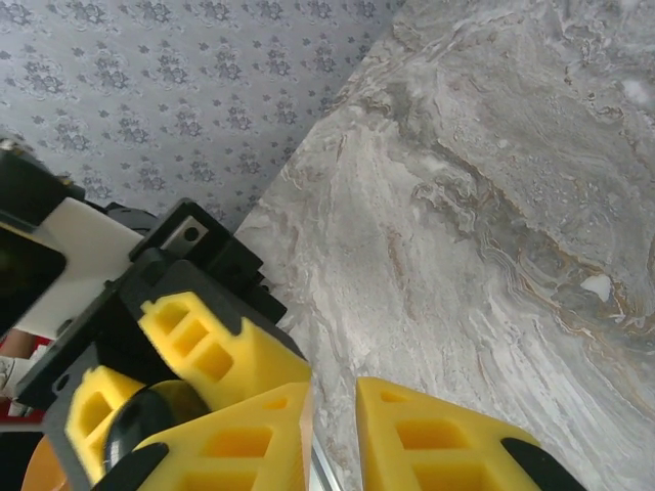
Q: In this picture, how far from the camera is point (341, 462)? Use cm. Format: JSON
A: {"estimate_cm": 39.8}
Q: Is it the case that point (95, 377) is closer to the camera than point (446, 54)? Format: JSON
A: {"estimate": true}
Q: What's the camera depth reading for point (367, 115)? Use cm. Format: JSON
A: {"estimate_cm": 60.7}
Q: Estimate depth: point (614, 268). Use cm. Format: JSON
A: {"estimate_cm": 30.2}
